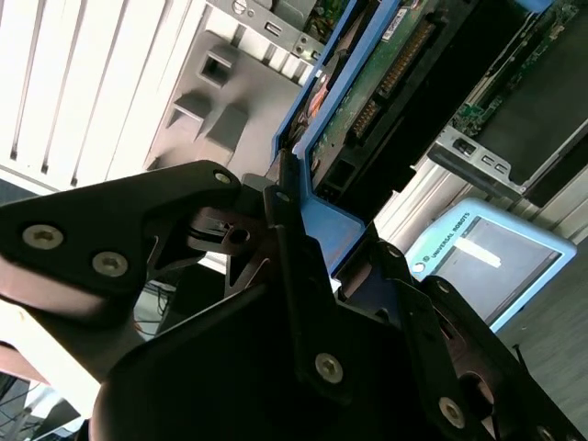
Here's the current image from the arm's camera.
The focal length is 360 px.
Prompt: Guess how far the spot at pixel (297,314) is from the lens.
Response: around 7.3 centimetres

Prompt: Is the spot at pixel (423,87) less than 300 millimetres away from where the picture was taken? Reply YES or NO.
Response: YES

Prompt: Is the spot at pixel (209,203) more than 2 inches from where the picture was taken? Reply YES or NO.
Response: YES

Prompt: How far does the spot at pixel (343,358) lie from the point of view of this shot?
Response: around 6.9 centimetres

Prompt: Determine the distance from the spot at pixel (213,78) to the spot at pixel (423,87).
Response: around 32.7 centimetres

